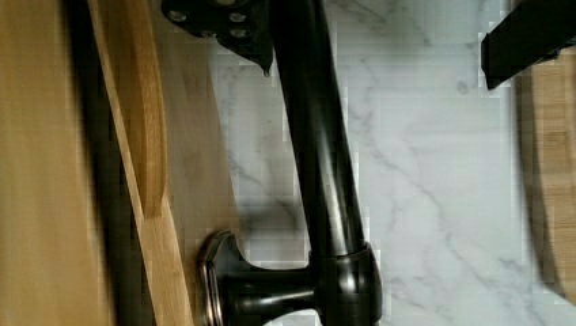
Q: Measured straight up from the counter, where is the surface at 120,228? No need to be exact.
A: 0.12 meters
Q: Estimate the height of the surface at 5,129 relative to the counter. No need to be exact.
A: 0.13 meters
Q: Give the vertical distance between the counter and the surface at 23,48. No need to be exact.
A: 0.13 meters
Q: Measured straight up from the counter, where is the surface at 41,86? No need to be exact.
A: 0.13 meters
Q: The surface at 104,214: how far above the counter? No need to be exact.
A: 0.13 meters
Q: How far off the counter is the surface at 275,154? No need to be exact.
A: 0.00 meters
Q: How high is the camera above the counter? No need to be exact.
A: 0.24 meters
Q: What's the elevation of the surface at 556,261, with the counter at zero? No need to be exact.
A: 0.02 meters
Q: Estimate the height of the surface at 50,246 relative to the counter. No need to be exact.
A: 0.13 meters
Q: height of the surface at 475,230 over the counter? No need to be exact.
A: 0.00 meters
